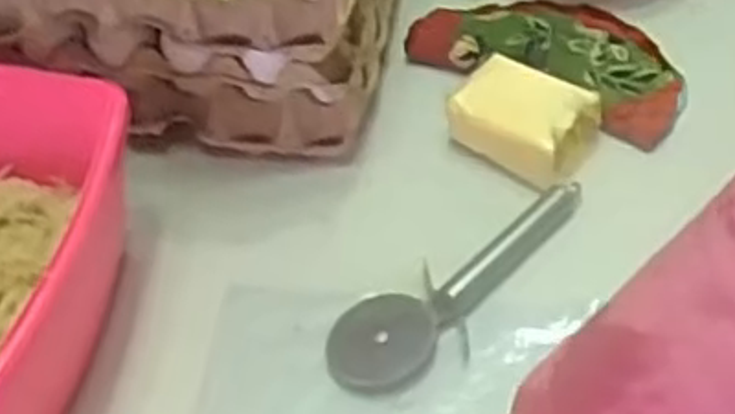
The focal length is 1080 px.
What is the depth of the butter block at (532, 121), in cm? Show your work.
Edges: (461, 83), (587, 156)
True size across the view ≈ 9.4 cm
Apparent size = √((587 - 461)² + (156 - 83)²) = 146 px
Distance from the camera = focal length · true size / apparent size = 1080 · 9.4 / 146 = 69.5 cm
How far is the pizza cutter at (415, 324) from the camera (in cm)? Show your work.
Edges: (325, 356), (576, 209)
True size across the view ≈ 17.0 cm
Apparent size = √((576 - 325)² + (356 - 209)²) = 291 px
Distance from the camera = focal length · true size / apparent size = 1080 · 17.0 / 291 = 63.1 cm
